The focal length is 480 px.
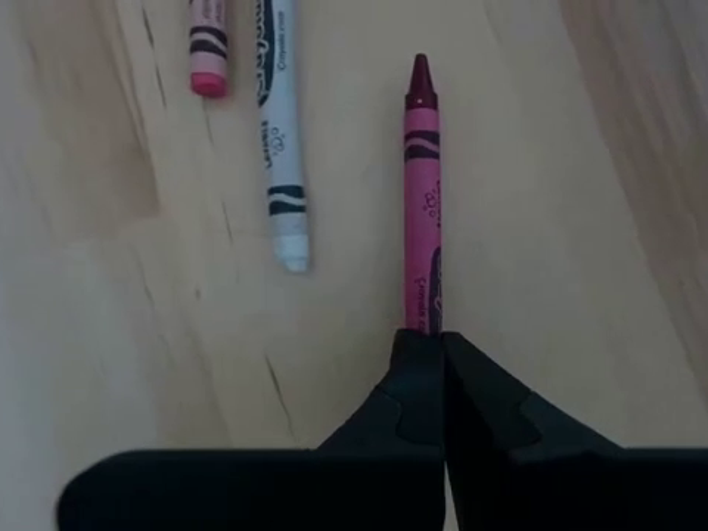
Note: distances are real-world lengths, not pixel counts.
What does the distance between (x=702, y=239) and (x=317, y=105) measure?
102 millimetres

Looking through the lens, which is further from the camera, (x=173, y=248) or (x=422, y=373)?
(x=173, y=248)

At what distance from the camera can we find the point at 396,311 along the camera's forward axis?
0.379ft

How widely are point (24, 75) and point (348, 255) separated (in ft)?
0.30

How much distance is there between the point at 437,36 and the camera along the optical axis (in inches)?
4.73

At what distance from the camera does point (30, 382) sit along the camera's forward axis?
0.386ft

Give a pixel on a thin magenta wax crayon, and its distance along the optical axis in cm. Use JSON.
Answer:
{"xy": [422, 193], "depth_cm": 10.7}

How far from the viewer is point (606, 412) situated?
4.40 inches

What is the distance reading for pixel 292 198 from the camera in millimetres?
112

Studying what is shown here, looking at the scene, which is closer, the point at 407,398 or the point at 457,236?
the point at 407,398

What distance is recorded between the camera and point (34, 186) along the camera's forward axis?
0.12 meters

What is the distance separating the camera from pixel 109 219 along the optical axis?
0.12 meters

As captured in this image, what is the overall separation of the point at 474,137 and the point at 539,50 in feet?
0.09

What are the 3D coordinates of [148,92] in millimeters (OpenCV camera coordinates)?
(-50, -42, 122)

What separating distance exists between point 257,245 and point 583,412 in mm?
89

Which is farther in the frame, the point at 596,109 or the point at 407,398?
the point at 596,109

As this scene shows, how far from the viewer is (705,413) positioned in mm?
111

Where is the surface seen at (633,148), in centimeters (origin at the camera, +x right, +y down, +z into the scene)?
(7.1, -3.0, 11.6)
